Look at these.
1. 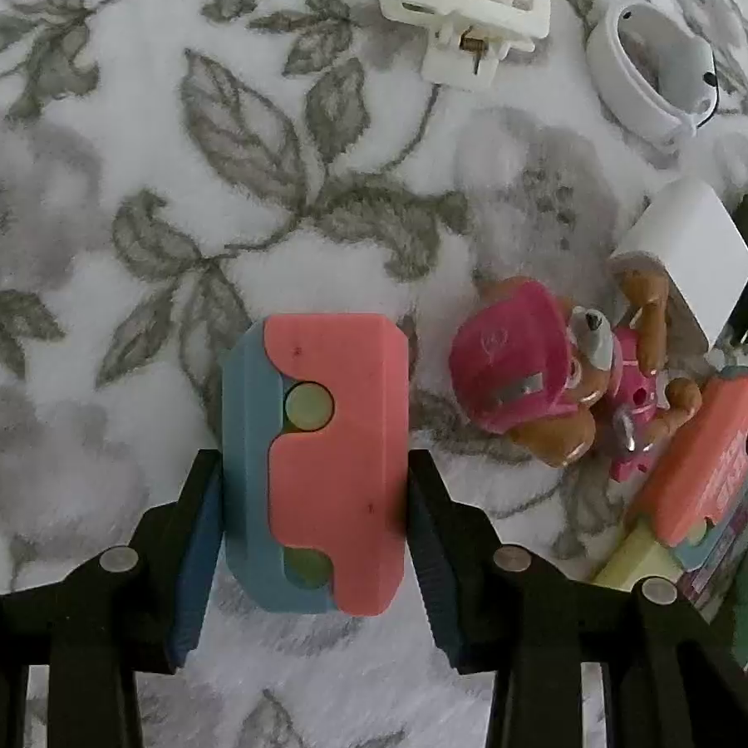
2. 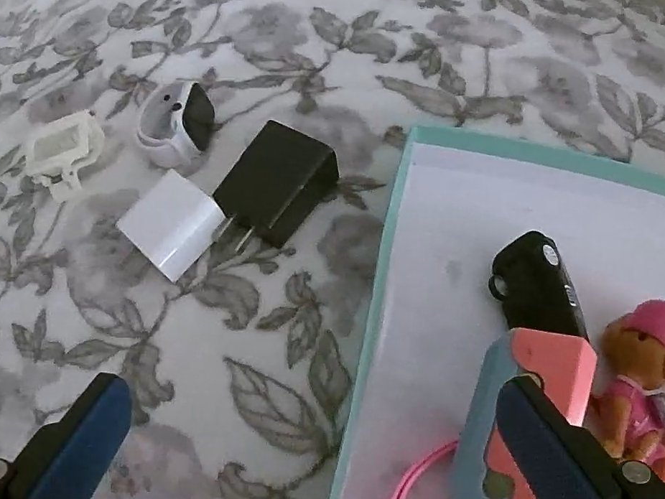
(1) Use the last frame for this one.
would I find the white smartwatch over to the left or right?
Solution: left
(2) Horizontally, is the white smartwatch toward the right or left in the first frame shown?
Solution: right
